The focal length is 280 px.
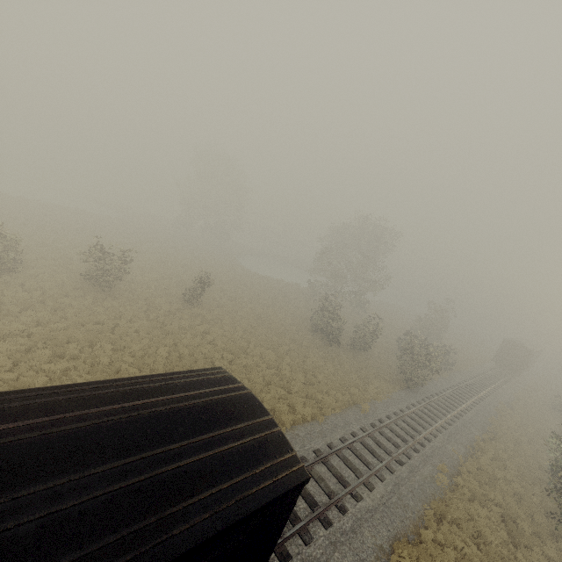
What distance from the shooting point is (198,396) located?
5.84 meters

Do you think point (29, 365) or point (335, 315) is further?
point (335, 315)

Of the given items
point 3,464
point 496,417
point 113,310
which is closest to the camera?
point 3,464

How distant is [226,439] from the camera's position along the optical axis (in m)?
5.06

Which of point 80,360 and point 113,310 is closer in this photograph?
point 80,360

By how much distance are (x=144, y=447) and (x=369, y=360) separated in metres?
25.1

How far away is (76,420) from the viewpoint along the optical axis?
172 inches

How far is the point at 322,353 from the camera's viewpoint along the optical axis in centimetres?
2439

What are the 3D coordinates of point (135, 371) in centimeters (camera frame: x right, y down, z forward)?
(-707, 442, 1366)

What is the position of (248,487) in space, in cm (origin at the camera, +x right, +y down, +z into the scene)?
(-53, 330, 449)

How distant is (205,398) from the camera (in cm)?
580

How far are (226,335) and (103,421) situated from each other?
55.4ft

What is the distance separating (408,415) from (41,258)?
29.3 meters

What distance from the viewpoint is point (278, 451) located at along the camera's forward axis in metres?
5.34

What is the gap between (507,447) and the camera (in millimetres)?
20594

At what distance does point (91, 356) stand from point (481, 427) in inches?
1067

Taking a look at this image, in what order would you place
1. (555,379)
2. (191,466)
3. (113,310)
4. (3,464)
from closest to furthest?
(3,464) → (191,466) → (113,310) → (555,379)

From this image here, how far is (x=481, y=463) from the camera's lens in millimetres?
17172

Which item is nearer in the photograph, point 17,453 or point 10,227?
point 17,453

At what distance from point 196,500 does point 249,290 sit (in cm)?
3218
